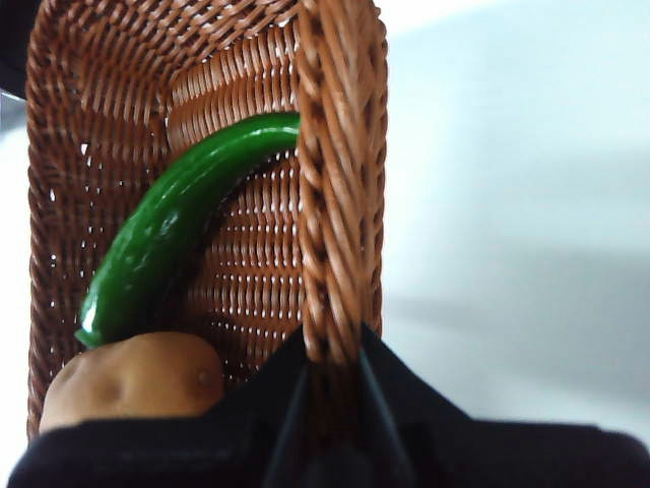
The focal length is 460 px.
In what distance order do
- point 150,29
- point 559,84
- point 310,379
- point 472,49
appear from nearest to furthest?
point 310,379
point 150,29
point 559,84
point 472,49

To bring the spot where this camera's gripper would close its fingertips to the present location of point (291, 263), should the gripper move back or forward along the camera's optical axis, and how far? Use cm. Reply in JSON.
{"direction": "forward", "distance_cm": 5.5}

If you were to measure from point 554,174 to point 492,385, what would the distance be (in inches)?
4.71

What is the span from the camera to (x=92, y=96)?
0.754ft

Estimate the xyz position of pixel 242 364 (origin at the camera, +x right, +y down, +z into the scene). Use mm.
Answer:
(-40, 54, 203)

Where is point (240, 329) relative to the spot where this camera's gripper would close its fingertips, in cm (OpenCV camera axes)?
(-4.1, 1.3, 7.1)

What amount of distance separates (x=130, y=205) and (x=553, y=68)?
0.823ft

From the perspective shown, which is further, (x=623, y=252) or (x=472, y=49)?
(x=472, y=49)

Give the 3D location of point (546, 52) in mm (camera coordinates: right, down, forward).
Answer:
(128, -114, 275)

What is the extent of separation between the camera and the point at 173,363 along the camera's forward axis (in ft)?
0.566

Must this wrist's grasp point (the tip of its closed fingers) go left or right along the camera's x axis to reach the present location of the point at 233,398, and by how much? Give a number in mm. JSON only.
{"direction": "left", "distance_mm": 19}

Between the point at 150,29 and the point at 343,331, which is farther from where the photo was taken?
the point at 150,29

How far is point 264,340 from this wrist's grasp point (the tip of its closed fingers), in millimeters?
70

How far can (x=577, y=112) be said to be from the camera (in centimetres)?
25.5

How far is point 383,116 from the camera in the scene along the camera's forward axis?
0.137 metres

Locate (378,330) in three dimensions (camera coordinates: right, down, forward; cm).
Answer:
(1.4, 2.7, 14.0)

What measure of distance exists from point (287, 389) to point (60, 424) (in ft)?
0.375

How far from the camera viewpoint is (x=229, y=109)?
0.688 feet

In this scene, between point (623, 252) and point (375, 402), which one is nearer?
point (375, 402)

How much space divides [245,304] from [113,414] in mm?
67

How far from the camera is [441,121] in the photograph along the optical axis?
0.987 ft

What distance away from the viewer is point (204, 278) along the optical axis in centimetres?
22.1

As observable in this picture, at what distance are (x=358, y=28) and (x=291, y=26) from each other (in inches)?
3.58

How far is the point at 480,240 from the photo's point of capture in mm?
265

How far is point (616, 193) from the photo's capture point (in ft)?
0.766

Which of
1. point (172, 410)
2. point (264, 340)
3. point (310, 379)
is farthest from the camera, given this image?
point (264, 340)

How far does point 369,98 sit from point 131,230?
12.1cm
